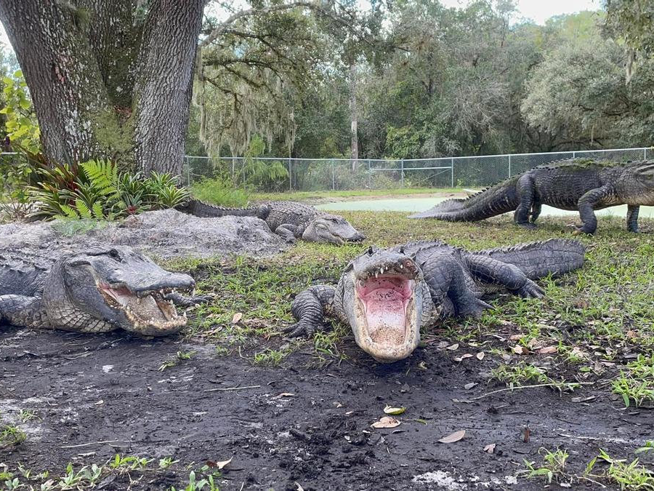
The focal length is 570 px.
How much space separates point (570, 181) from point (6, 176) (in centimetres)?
913

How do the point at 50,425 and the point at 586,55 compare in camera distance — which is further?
the point at 586,55

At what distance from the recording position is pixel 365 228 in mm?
9390

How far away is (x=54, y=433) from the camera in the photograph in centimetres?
242

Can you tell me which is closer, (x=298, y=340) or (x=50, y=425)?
(x=50, y=425)

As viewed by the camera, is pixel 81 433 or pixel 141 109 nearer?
pixel 81 433

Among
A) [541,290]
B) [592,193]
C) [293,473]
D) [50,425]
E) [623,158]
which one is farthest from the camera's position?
[623,158]

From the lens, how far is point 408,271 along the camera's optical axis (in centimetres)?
294

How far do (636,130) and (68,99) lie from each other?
23977 mm

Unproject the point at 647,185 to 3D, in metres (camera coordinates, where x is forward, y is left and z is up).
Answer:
(7.96, -4.50, 0.85)

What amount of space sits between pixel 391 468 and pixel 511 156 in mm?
23508

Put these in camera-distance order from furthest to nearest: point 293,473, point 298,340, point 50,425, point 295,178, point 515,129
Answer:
point 515,129
point 295,178
point 298,340
point 50,425
point 293,473

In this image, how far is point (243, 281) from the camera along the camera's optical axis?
528cm

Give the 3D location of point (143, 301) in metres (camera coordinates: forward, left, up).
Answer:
(3.70, 1.18, -0.36)

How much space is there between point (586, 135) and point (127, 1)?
90.1 feet

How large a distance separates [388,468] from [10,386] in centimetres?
209

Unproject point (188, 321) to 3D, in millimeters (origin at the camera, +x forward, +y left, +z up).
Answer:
(4104, 991, -542)

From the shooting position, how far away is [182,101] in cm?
944

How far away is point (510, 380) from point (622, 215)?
987cm

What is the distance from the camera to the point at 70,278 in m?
3.81

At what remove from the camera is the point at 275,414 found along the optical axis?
8.46ft

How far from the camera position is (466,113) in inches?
1179

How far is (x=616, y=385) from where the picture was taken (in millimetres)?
2734
